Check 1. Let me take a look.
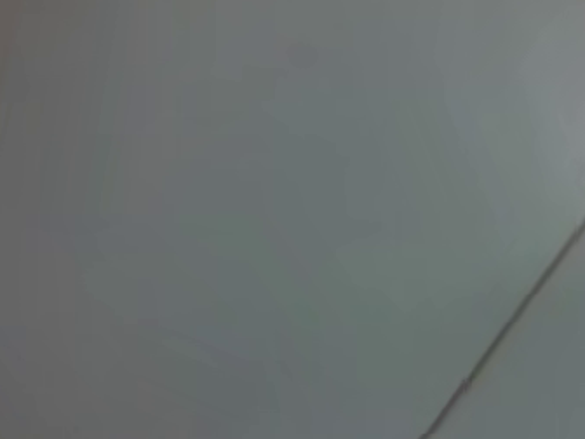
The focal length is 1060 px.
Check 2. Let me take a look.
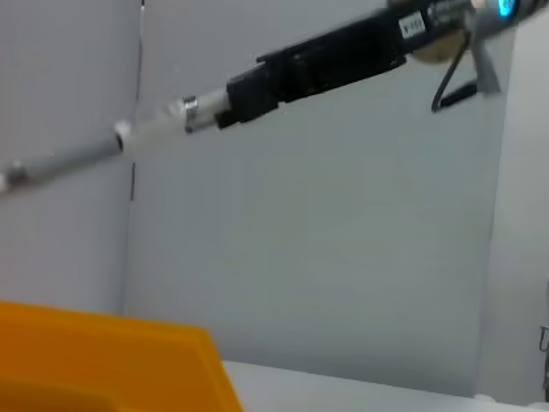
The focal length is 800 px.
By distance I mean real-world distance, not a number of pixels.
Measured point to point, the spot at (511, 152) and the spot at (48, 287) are 83 inches apart.
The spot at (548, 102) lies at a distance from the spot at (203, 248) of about 76 inches.
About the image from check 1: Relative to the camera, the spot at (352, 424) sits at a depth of 23 inches.
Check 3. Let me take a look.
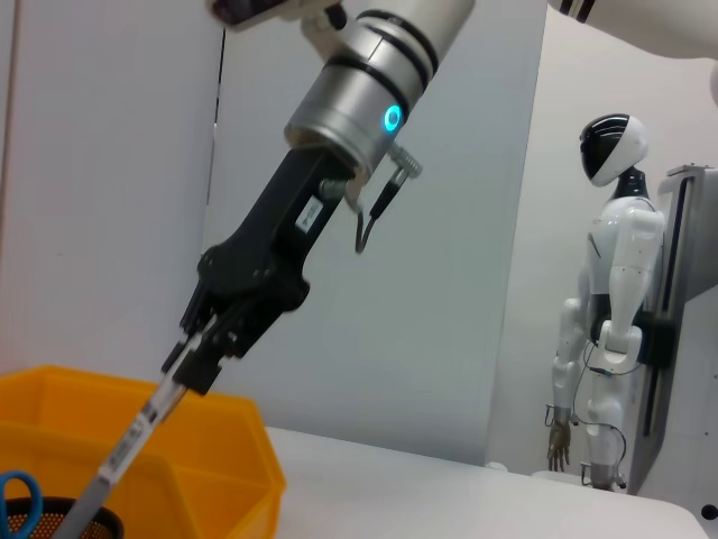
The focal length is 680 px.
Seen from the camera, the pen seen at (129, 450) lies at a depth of 14 inches.
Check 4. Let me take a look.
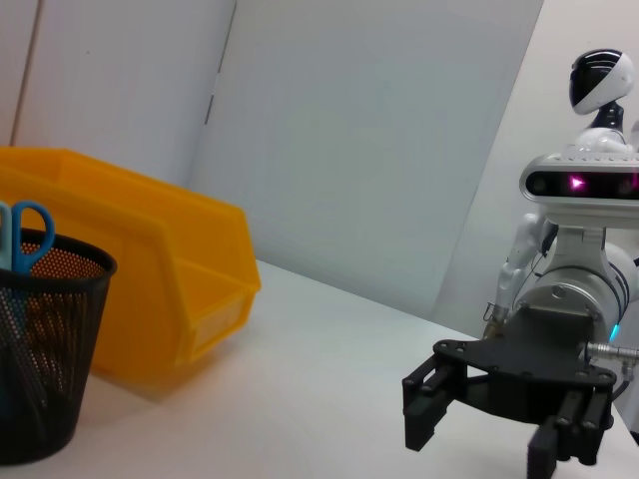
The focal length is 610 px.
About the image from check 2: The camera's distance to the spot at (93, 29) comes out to 30 inches.
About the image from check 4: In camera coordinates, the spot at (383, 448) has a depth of 18 inches.
